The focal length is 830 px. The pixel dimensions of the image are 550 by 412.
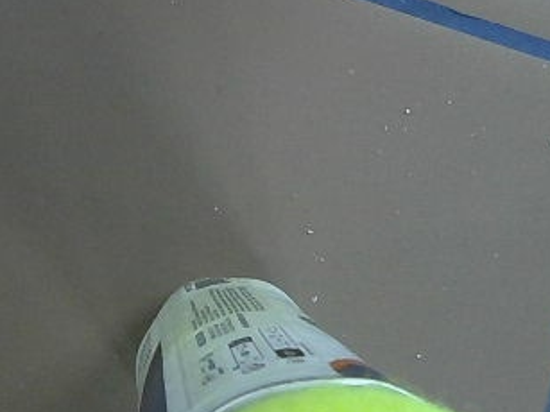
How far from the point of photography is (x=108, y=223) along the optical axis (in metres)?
0.320

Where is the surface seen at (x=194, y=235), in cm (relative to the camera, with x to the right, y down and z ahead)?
(-3.1, 1.1, 32.6)

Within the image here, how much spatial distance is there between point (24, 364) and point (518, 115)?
22.2 centimetres

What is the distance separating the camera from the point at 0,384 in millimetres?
310

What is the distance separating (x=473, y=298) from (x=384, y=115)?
8.6 centimetres

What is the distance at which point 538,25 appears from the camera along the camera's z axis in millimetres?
354

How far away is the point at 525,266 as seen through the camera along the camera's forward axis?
14.03 inches

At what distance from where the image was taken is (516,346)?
35.8cm

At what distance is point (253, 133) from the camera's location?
32.9 centimetres

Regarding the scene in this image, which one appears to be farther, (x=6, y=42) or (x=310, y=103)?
(x=310, y=103)

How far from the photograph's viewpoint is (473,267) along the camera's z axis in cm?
35.1

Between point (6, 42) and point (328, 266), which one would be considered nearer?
point (6, 42)

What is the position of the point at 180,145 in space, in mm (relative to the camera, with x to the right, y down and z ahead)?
(-37, -24, 324)

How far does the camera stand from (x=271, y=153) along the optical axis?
0.331 meters

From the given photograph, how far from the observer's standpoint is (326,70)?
1.096ft

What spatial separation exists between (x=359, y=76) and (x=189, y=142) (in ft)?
0.245

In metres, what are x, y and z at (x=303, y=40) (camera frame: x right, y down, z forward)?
(0.012, -0.067, 0.332)

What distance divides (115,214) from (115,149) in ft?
0.081

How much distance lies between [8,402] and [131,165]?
0.317ft

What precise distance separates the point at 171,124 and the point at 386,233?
98 millimetres
